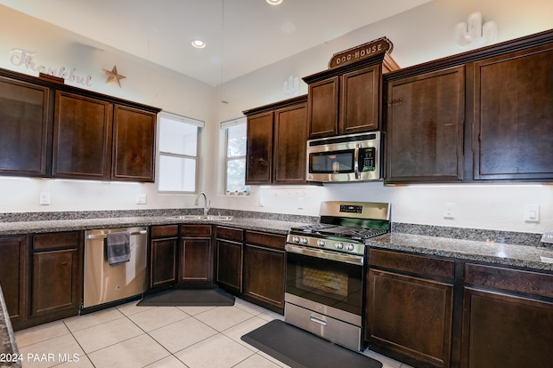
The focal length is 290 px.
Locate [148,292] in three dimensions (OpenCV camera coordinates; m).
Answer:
(-1.47, 1.24, 3.25)

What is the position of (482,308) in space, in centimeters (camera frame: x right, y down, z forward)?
(128, 78, 178)

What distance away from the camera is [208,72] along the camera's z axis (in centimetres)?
430

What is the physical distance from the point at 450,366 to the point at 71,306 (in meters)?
3.18

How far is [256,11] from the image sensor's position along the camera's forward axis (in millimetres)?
2877

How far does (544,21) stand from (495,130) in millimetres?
1005

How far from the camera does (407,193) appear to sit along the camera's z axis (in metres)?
2.69

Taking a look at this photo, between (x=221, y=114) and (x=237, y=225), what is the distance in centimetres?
224

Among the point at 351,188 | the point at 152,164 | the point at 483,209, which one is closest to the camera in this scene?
the point at 483,209

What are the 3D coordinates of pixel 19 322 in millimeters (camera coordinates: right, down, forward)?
(-2172, 1169, 2397)

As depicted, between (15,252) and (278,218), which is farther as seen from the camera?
(278,218)

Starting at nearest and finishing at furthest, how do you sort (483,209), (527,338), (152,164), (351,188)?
(527,338), (483,209), (351,188), (152,164)

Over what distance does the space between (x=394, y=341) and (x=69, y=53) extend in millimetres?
4377

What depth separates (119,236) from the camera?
2.94 metres

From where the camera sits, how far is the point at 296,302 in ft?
8.67

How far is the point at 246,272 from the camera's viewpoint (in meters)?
3.16

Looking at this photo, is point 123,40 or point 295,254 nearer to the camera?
point 295,254

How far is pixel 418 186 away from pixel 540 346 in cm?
137

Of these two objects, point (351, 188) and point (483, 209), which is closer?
point (483, 209)

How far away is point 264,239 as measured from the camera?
117 inches

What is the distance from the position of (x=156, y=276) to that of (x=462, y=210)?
3.20 metres

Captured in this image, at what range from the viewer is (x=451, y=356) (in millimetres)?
1872

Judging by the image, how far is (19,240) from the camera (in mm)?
2393
